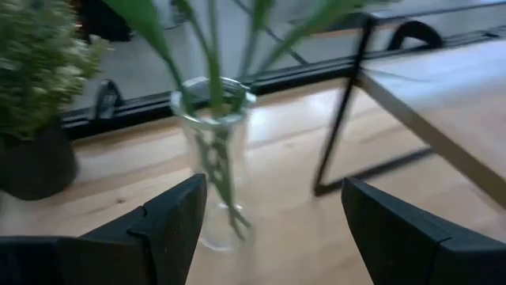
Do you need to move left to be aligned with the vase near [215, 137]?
yes

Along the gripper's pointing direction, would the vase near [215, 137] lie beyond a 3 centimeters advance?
yes

